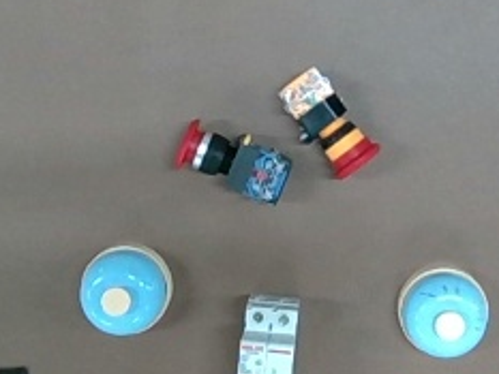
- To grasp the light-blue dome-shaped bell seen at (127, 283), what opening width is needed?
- 63 millimeters
